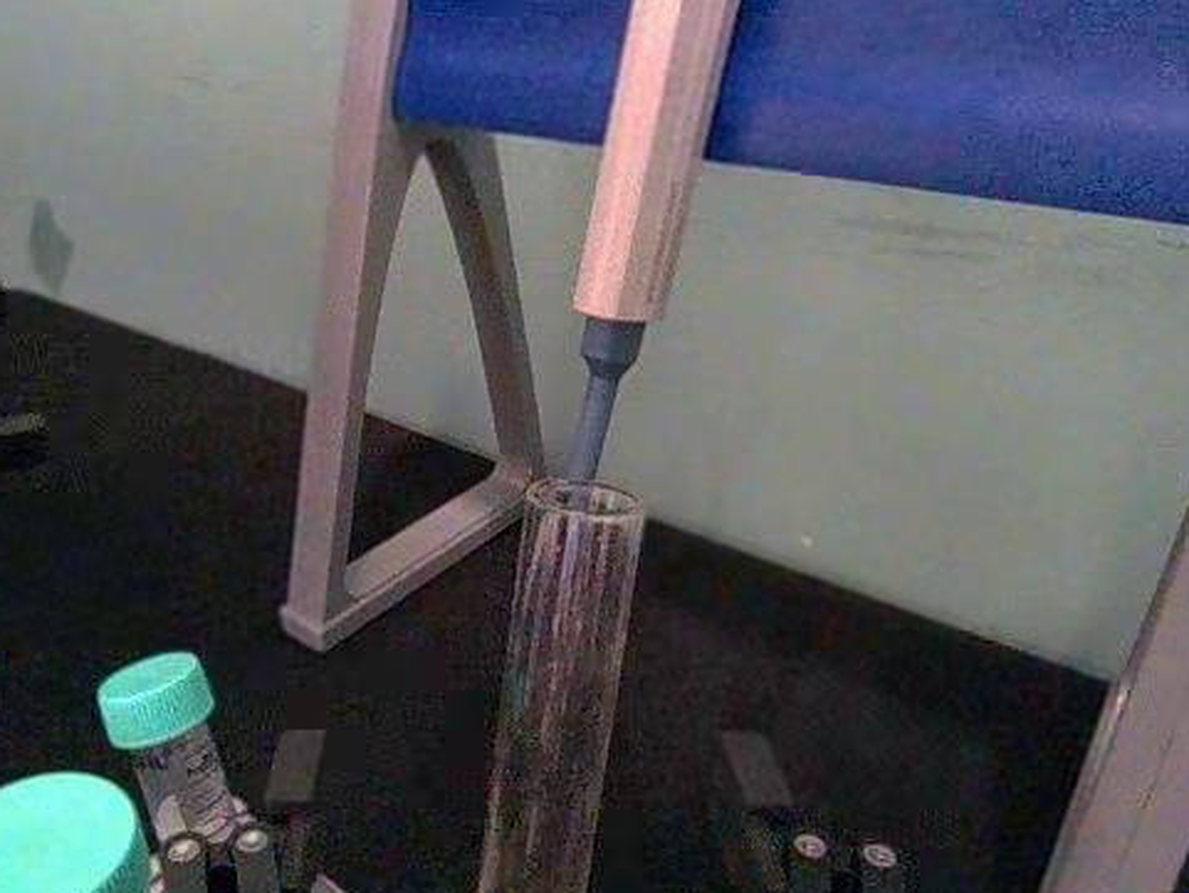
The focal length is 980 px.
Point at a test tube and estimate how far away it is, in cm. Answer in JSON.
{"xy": [579, 525], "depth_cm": 13.6}
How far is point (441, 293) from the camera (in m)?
0.527
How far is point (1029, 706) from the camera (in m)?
0.360
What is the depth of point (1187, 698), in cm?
21.6
